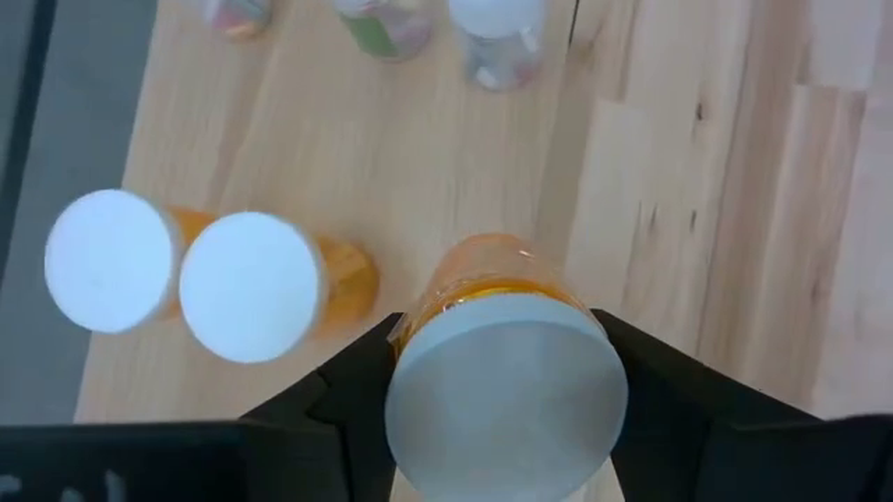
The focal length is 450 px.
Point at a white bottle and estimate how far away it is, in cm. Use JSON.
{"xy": [500, 25], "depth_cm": 15.8}
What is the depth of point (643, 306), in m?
0.316
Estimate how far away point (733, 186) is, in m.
0.311
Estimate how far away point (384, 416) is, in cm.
7.8
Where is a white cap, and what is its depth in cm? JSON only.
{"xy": [507, 403], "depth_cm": 7.5}
